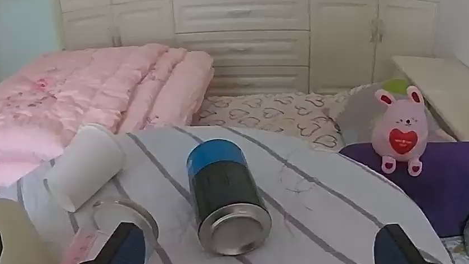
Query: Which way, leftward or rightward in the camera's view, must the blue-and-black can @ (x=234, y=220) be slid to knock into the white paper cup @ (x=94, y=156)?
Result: Leftward.
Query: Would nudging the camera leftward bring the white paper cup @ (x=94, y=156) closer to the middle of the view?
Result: Yes.
